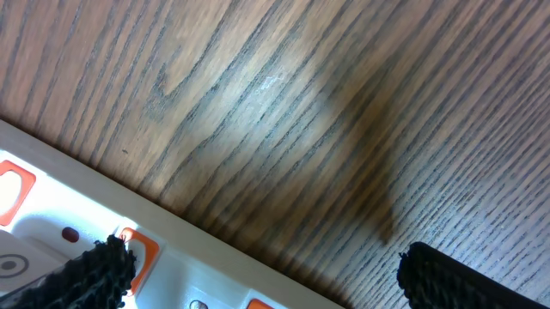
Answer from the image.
Operator: What is the up/down distance the TCP must travel in the tool frame to align with the white power strip?
Robot: up: 1.2 cm
Operator: Determine whether the white power strip is positioned to the right of the gripper in the frame. Yes or no?
Robot: no
Operator: What forward distance along the tool axis separates the fingertips from the white power strip?
Robot: 1.4 cm
